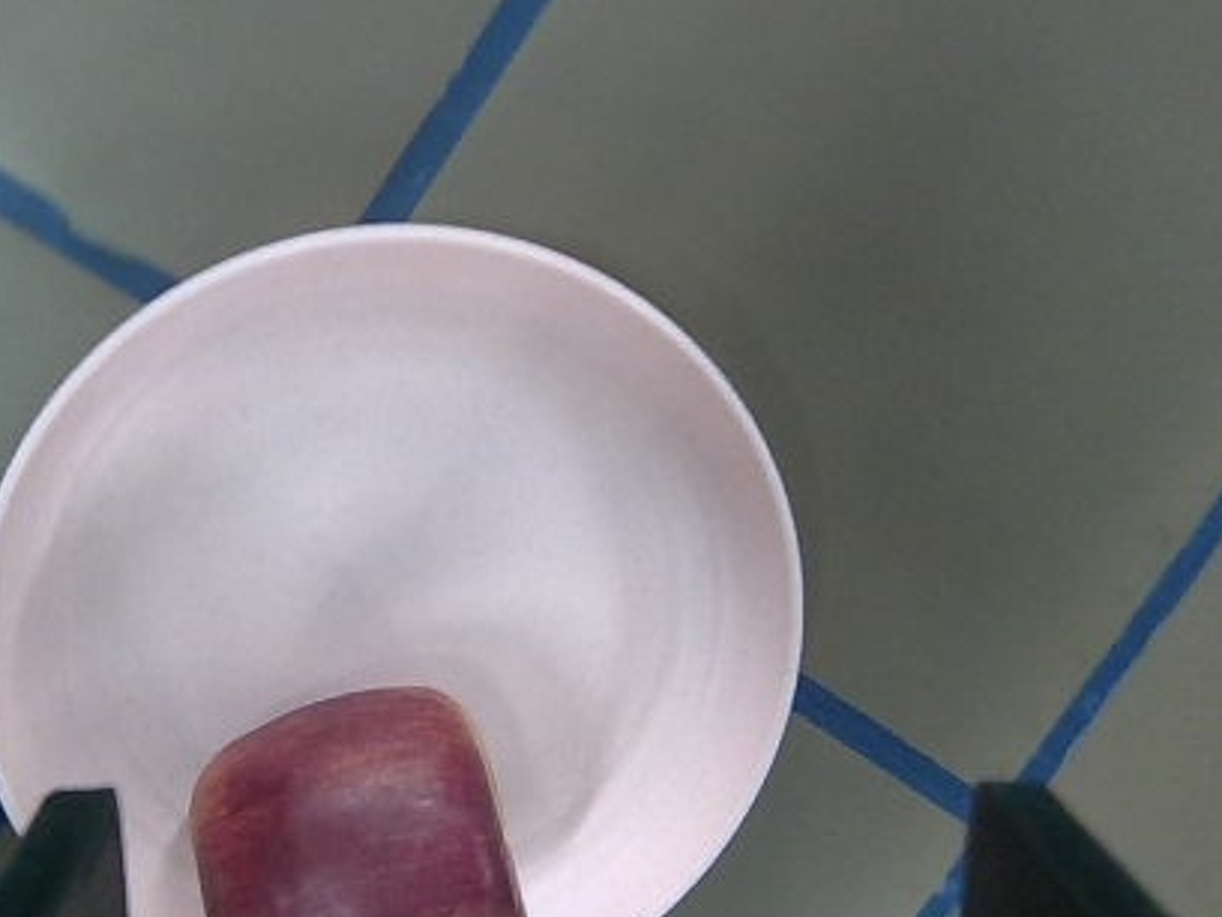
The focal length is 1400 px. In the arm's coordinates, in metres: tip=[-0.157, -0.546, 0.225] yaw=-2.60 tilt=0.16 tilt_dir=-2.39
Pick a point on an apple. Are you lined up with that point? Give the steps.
Apple: at (348, 846)
Spot straight below the gripper: (379, 521)
Gap right in the image ≈ -0.015 m
Gap up in the image ≈ -0.055 m
Image right, in the arm's axes = (cos(yaw), sin(yaw)) = (cos(-2.60), sin(-2.60)) = (-0.857, -0.516)
Image up, in the arm's axes = (-sin(yaw), cos(yaw)) = (0.516, -0.857)
Move = gap right * image right + gap up * image up = -0.015 * (-0.857, -0.516) + (-0.055) * (0.516, -0.857) = (-0.016, 0.055) m
New position = tip + move = (-0.157, -0.546) + (-0.016, 0.055) = (-0.173, -0.491) m
Length of the move = sqrt((-0.016)^2 + 0.055^2) = 0.057 m
Lined up (within 0.02 m)? 0.057 >= 0.02, so no
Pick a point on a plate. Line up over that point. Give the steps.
Plate: at (384, 454)
Spot straight below the gripper: (379, 521)
Gap right in the image ≈ 0.002 m
Gap up in the image ≈ 0.016 m
Image right, in the arm's axes = (cos(yaw), sin(yaw)) = (cos(-2.60), sin(-2.60)) = (-0.857, -0.516)
Image up, in the arm's axes = (-sin(yaw), cos(yaw)) = (0.516, -0.857)
Move = gap right * image right + gap up * image up = 0.002 * (-0.857, -0.516) + 0.016 * (0.516, -0.857) = (0.007, -0.015) m
New position = tip + move = (-0.157, -0.546) + (0.007, -0.015) = (-0.150, -0.561) m
Length of the move = sqrt(0.007^2 + (-0.015)^2) = 0.017 m
Lined up already (within 0.02 m)? 0.017 < 0.02, so yes
